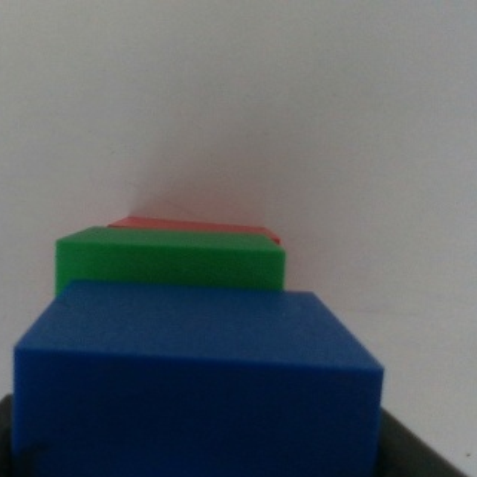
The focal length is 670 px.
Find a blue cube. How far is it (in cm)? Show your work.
Location: (199, 401)
Opposite edges: (12, 407), (379, 407)
Apparent size = 379 - 12 = 367 px
True size ≈ 5.2 cm
Depth = focal length · true size / apparent size = 670 · 5.2 / 367 = 9.5 cm
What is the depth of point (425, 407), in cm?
23.9
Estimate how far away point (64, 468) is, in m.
0.097
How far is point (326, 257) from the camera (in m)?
0.234
